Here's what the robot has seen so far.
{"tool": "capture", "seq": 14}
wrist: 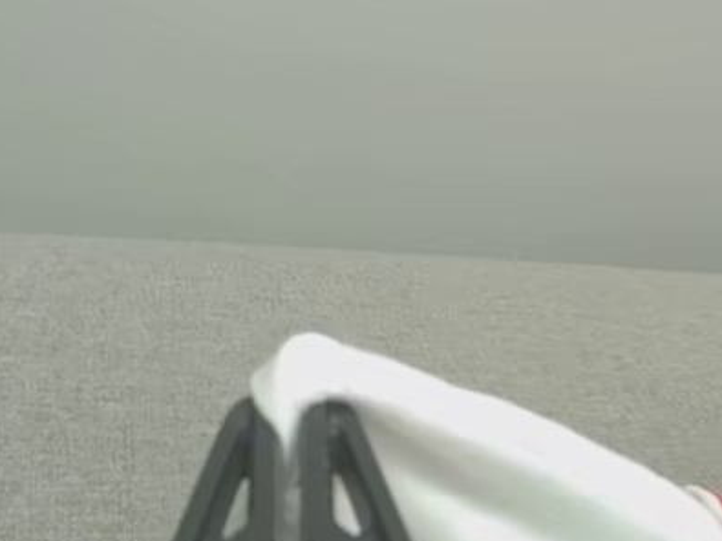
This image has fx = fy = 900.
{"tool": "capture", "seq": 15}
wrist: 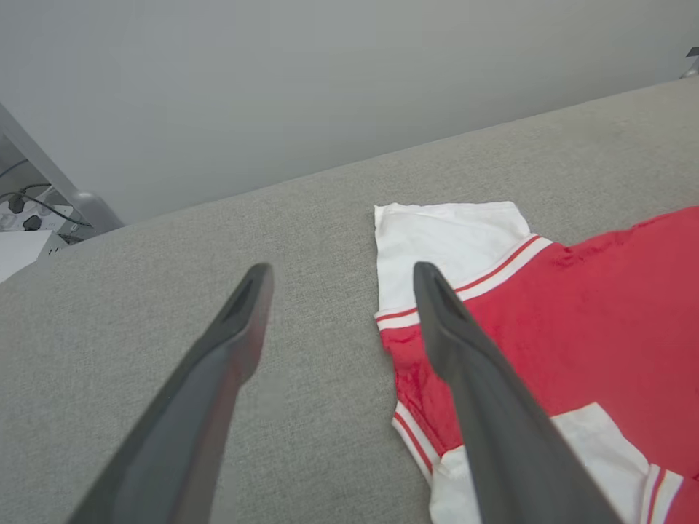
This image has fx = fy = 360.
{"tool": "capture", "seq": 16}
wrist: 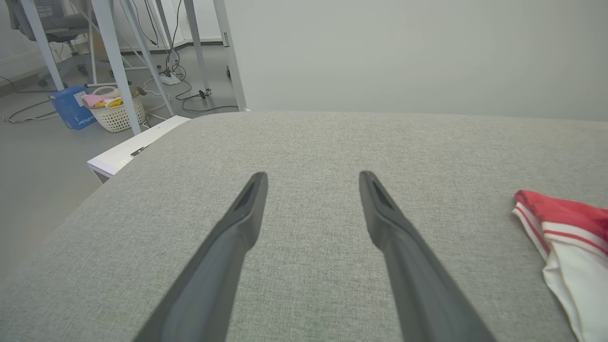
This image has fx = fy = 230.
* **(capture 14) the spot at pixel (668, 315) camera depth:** 16.7 inches
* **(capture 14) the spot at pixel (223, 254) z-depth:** 15.5 inches
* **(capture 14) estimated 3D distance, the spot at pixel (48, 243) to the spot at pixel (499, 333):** 7.7 inches
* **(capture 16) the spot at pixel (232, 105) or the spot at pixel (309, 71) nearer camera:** The spot at pixel (309, 71)
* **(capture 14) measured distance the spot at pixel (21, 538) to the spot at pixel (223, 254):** 7.3 inches
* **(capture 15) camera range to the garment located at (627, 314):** 11.0 inches
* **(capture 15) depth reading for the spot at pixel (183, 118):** 19.5 inches
